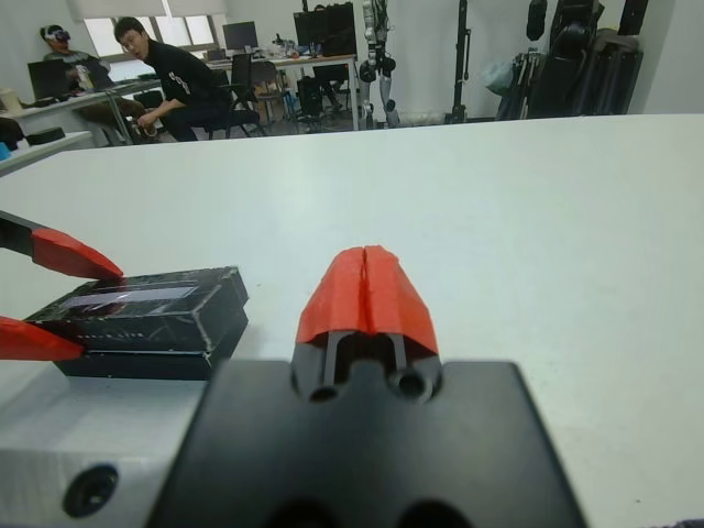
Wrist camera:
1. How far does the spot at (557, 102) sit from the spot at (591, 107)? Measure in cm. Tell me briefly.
Straight line: 83 cm.
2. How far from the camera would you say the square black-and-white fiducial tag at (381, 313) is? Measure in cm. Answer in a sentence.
I'd need a view that shows the square black-and-white fiducial tag, and this one doesn't.
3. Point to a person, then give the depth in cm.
(176, 83), 220 cm
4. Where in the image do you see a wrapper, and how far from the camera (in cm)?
I can't see the wrapper here.
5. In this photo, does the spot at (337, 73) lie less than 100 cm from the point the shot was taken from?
No.
